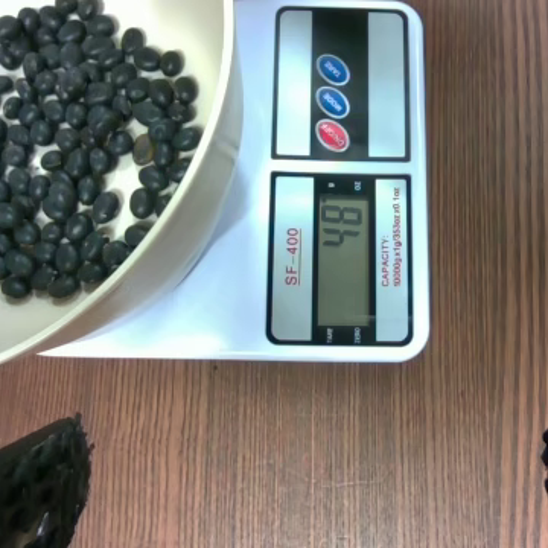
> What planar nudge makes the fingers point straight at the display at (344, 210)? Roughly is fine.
Right by 1 centimetre and up by 1 centimetre.
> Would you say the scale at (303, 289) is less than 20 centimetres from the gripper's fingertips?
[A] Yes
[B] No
[A] Yes
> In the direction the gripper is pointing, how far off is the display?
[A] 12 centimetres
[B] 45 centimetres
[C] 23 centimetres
[A] 12 centimetres
